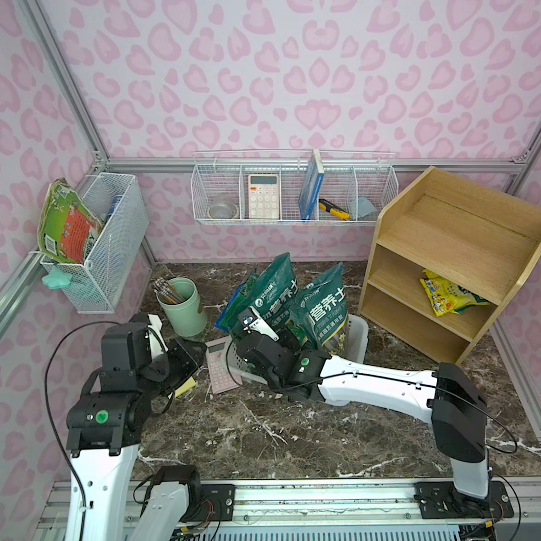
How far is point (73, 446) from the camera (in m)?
0.41
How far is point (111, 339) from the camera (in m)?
0.46
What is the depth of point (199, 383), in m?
0.94
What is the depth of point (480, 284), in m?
0.74
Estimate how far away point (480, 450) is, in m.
0.47
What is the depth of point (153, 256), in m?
1.25
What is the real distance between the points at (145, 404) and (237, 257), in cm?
85.1
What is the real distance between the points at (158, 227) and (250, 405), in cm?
69.1
